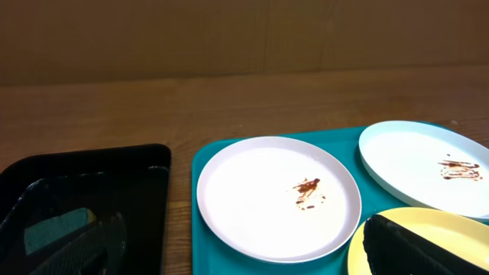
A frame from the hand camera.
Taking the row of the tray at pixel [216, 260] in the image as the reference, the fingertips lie above it.
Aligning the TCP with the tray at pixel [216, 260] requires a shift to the left.
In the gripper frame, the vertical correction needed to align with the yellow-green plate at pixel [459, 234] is 12 cm down.
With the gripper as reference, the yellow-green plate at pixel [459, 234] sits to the right.
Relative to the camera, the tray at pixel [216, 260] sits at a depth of 24 cm.
